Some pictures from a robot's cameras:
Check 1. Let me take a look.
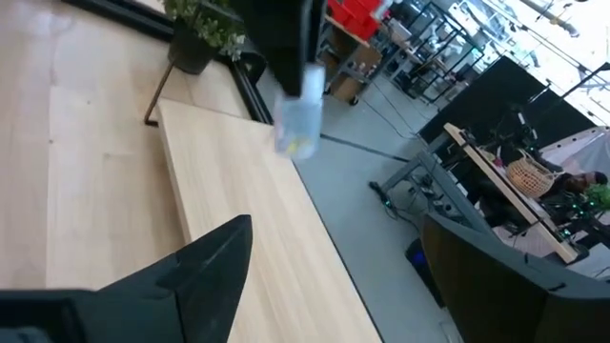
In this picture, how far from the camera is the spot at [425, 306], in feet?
It's about 7ft away.
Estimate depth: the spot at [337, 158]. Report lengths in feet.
The depth is 9ft.
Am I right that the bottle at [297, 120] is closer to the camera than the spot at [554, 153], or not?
yes
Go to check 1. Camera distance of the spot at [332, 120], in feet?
Depth: 10ft.
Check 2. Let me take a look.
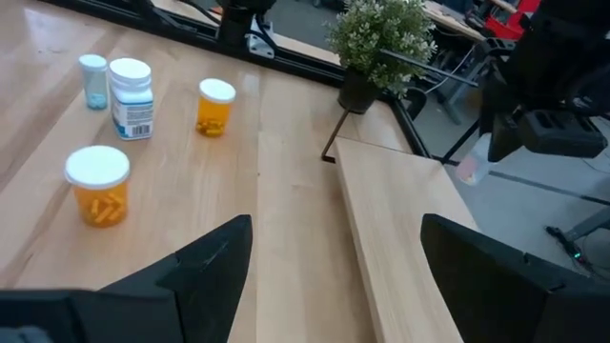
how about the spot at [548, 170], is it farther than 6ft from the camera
yes
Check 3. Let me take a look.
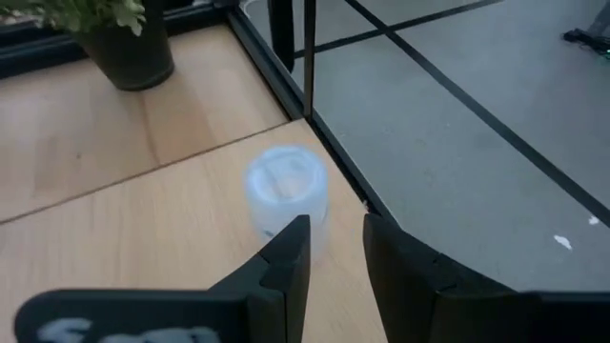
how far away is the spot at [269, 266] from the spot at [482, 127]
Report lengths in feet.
Just about 5ft.
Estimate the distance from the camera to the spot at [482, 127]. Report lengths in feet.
Somewhere near 5ft.
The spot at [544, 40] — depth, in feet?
Roughly 6ft from the viewpoint.
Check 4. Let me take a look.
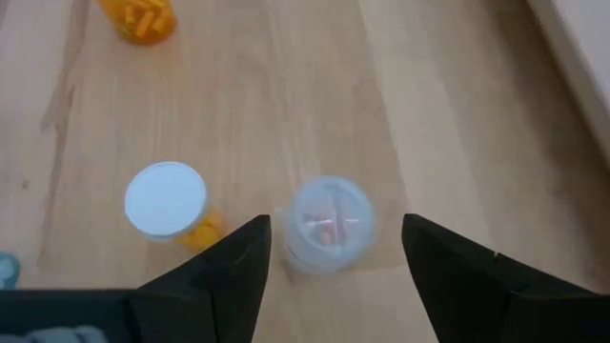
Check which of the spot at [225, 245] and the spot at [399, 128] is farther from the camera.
The spot at [399, 128] sits farther back.
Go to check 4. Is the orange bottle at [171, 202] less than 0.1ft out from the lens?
no
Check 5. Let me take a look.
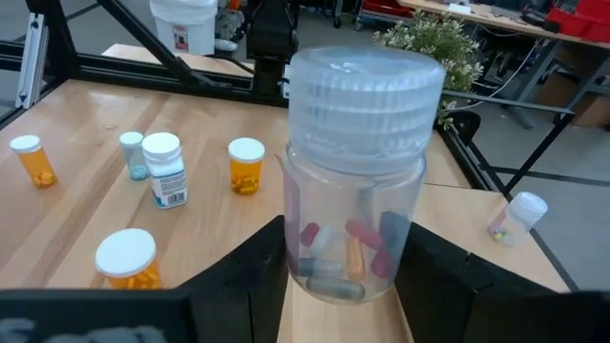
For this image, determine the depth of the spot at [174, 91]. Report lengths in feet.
Close to 2ft.
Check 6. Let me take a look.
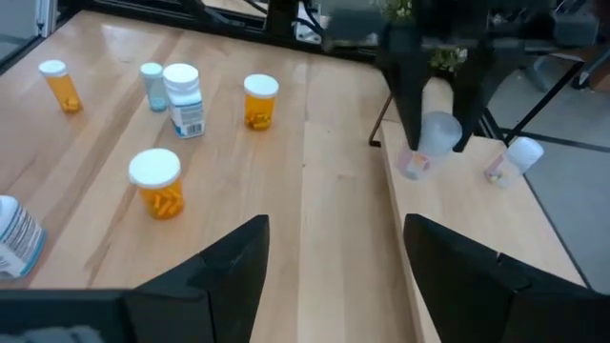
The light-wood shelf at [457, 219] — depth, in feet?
Depth: 1ft.
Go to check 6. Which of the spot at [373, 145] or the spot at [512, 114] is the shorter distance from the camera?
Should be the spot at [373, 145].
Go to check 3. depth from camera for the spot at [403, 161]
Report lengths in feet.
4ft.
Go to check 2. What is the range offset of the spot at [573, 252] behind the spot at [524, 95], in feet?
The spot at [573, 252] is 6ft farther back.
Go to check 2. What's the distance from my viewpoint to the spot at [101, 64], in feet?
1ft from the camera.
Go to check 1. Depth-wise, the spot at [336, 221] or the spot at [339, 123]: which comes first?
The spot at [336, 221] is closest.
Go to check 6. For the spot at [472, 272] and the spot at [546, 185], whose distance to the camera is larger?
The spot at [546, 185] is further.
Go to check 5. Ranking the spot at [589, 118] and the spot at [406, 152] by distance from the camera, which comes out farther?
The farther one is the spot at [589, 118].
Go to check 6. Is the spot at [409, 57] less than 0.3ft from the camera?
no
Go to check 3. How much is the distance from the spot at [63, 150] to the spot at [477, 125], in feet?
About 5ft, straight-line.
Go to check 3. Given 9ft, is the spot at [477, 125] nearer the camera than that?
yes
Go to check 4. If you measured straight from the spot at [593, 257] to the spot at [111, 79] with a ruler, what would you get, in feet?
roughly 1ft
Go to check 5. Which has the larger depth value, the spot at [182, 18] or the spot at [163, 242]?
The spot at [182, 18], it's more distant.
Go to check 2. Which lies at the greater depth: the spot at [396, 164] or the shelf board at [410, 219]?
I'd go with the spot at [396, 164].
